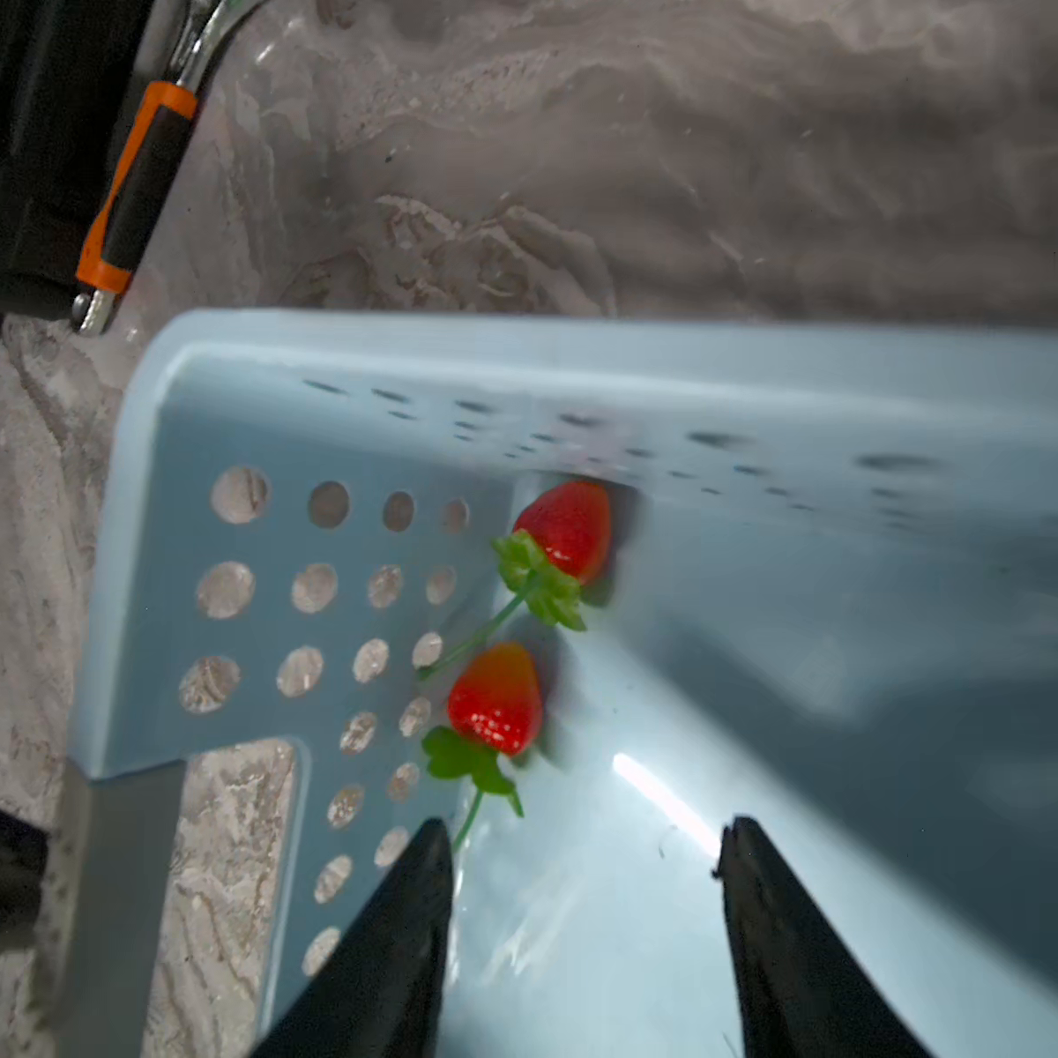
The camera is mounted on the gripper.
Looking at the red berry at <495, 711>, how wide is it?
About 2 centimetres.
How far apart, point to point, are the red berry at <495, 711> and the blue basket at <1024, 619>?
About 10 centimetres.
